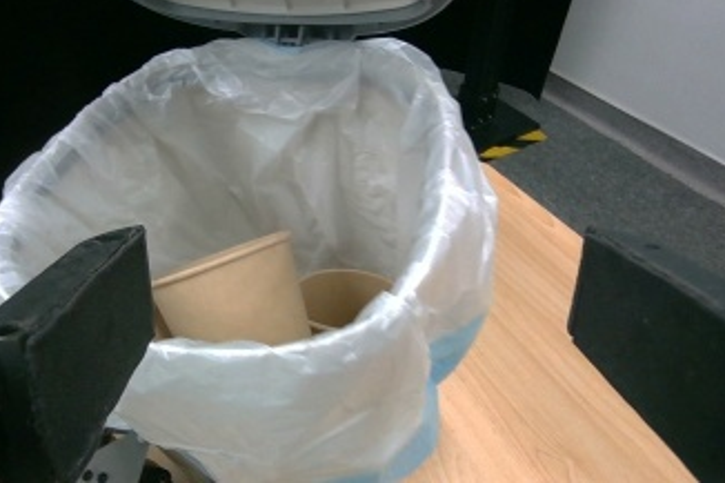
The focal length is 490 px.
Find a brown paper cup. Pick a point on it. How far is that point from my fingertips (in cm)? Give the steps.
Where the fingertips would meet: at (357, 243), depth ≈ 11.2 cm
Brown paper cup: at (230, 299), depth ≈ 20.3 cm
Forward = object depth − fingertip depth = 20.3 − 11.2 = 9.1 cm
Right of the fingertips ≈ -4.6 cm
Down from the fingertips ≈ 2.9 cm
Straight-line distance = √(forward² + right² + down²) = √(9.1² + (-4.6)² + 2.9²) = 10.6 cm
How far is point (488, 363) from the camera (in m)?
0.391
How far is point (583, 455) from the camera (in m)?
0.338
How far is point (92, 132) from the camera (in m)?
0.250
